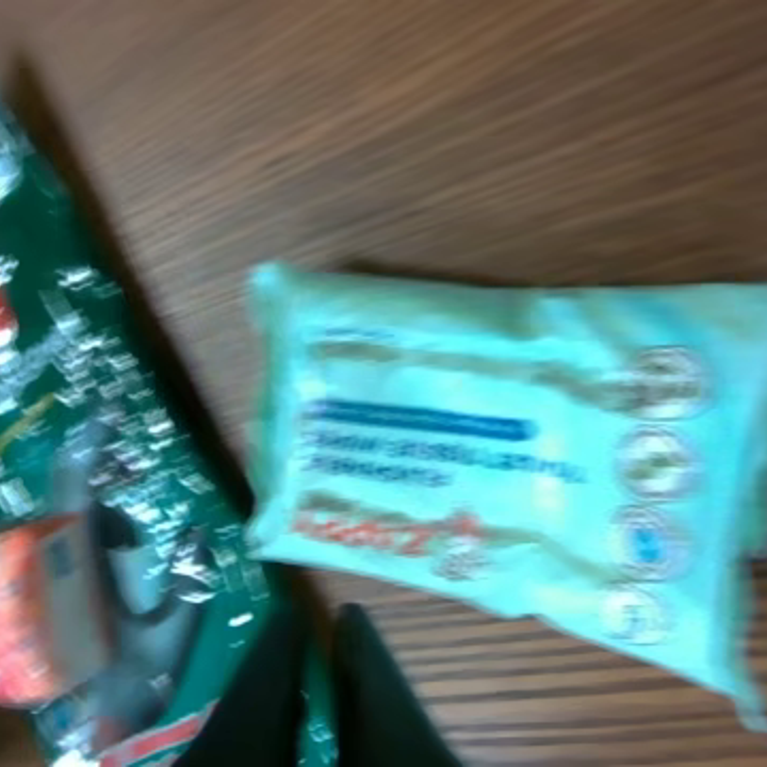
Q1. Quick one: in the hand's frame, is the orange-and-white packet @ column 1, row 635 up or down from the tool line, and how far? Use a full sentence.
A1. Relative to where the jaws point in the wrist view, the orange-and-white packet @ column 1, row 635 is 3.5 inches down.

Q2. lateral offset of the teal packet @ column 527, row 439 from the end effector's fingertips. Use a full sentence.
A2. The TCP must translate sideways to align with the teal packet @ column 527, row 439, by 1.7 inches right.

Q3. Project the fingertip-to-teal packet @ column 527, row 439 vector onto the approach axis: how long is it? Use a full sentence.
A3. Projected onto the approach axis, the distance from the fingertips to the teal packet @ column 527, row 439 comes to 2.1 inches.

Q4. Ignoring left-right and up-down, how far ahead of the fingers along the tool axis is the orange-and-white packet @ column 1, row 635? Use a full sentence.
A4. Counting only the direction the gripper points, the orange-and-white packet @ column 1, row 635 is ahead of the jaw tips by 3.5 inches.

